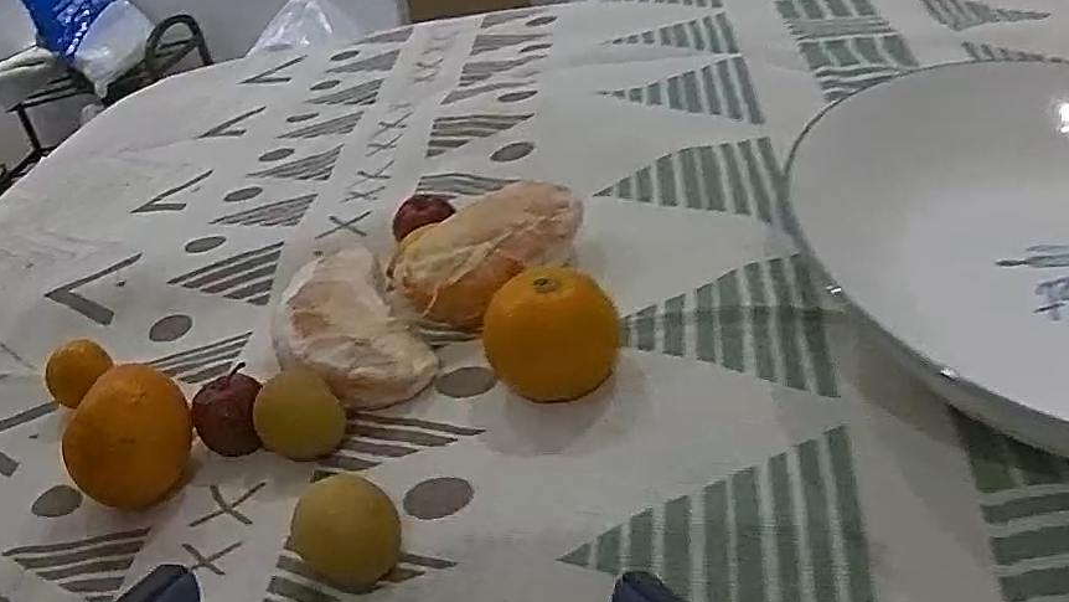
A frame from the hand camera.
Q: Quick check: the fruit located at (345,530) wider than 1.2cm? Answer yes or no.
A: yes
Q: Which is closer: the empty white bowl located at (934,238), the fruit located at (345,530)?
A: the fruit
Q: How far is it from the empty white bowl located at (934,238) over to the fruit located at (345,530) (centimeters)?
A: 20.6cm
